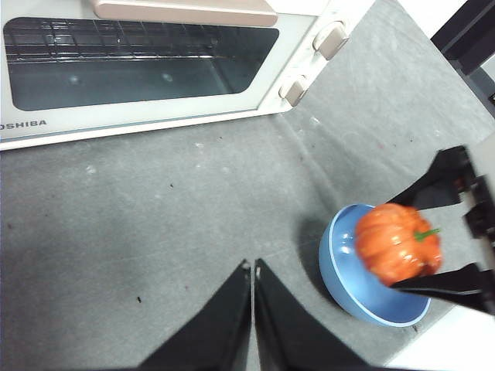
[request] A person stands in front of the camera, facing it. Which of their hands, left or right, is nearer to the orange pumpkin?
[reply] left
[request] Of the gripper's left or right sides in the wrist camera view, which one has the orange pumpkin?
[reply] right
[request] To hold on to the part of the blue bowl at pixel (377, 304) with a single half-width crop, which side should I cut away, right or left?
[reply] left
[request] Which way, right or left, should you tell someone standing behind the camera and facing the same way to turn so the blue bowl at pixel (377, 304) is straight ahead?
[reply] right
